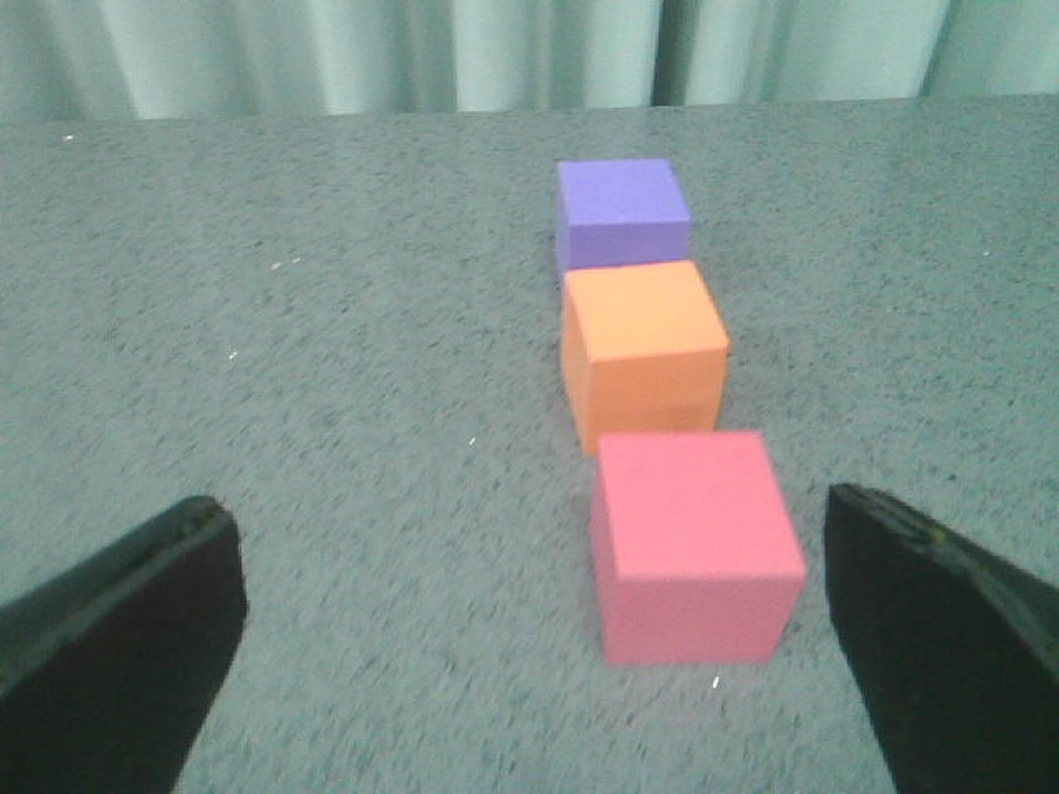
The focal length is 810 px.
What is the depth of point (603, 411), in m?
0.344
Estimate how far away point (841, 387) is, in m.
0.400
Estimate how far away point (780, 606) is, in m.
0.268
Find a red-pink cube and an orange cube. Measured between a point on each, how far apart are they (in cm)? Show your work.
Red-pink cube: pixel (700, 566), depth ≈ 25.6 cm
Orange cube: pixel (646, 338), depth ≈ 33.2 cm
Offset in the image plane ≈ 7.4 cm
Depth offset = 33.2 - 25.6 = 7.6 cm
Straight-line distance = sqrt(offset in the image plane^2 + depth offset^2) = sqrt(7.4^2 + 7.6^2) = 10.6 cm
